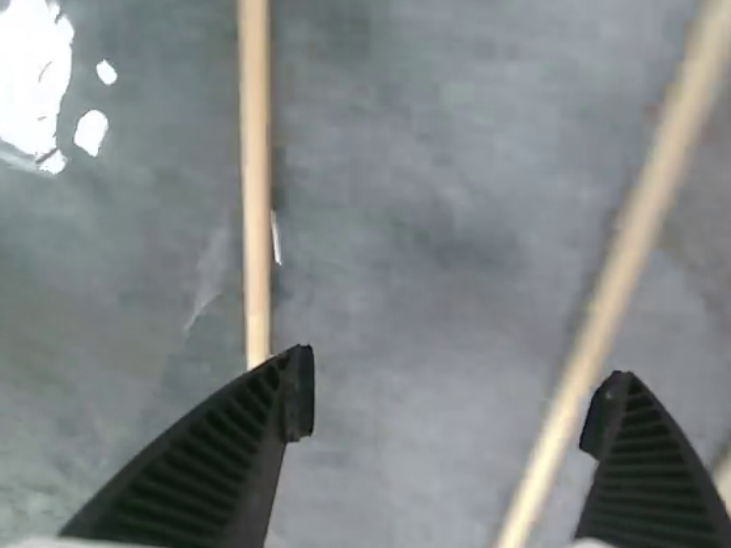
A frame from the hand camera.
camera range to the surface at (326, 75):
133 mm
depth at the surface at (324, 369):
158 mm
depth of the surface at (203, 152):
139 mm
